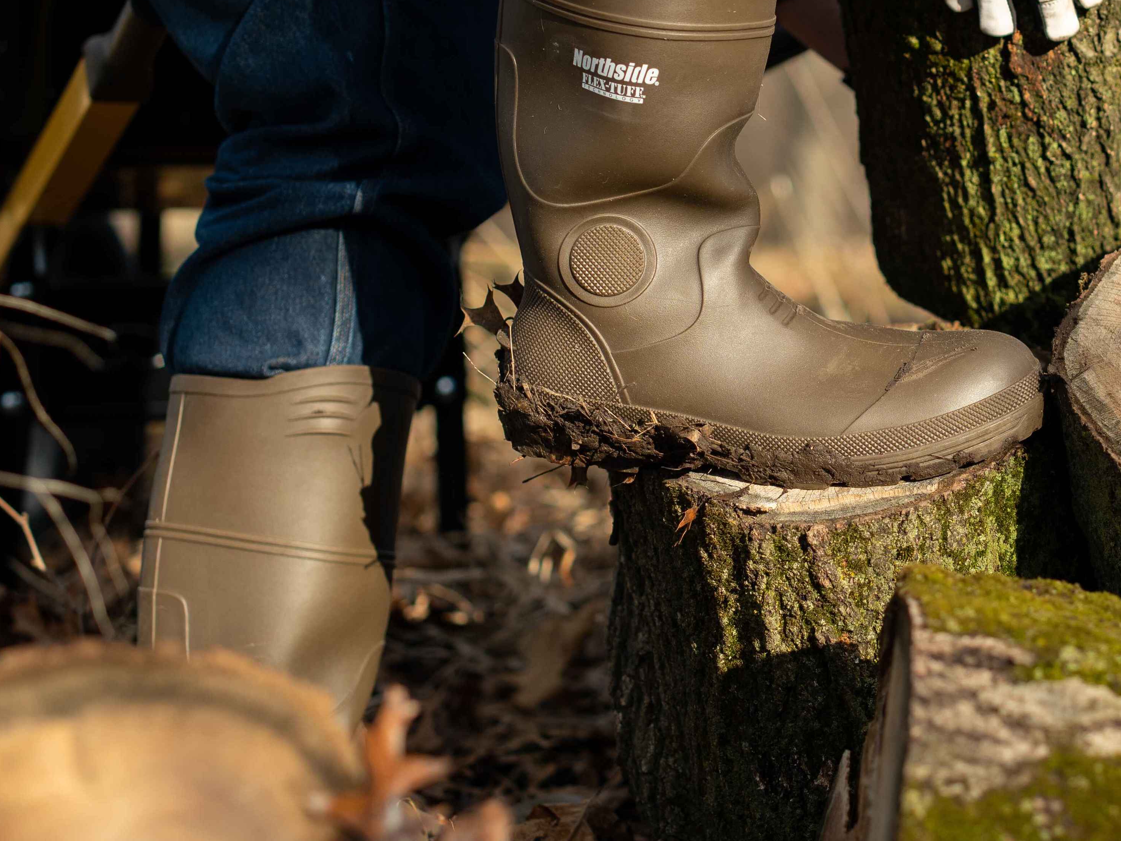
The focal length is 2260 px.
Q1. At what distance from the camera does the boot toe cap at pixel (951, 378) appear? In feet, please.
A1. 4.2 ft

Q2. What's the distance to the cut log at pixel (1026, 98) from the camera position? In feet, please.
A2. 4.7 ft

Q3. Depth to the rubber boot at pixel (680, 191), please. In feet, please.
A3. 4.1 ft

